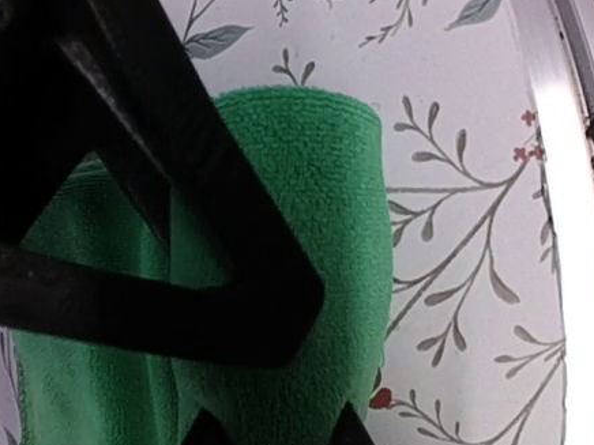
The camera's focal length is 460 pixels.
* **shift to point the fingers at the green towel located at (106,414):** 5 cm left / 3 cm down
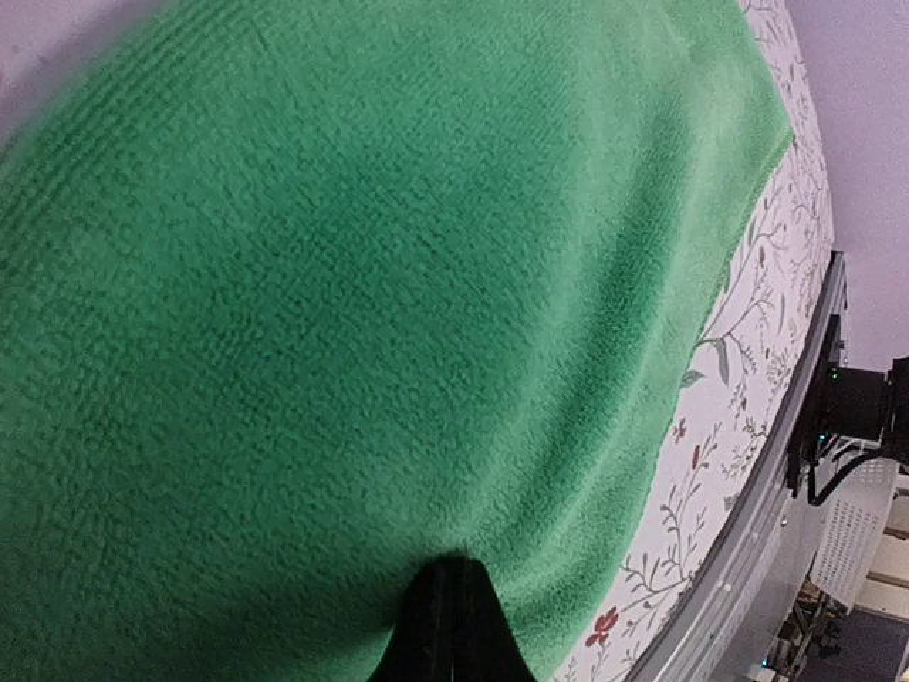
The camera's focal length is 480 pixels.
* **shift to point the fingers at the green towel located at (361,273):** 1 cm left / 6 cm up
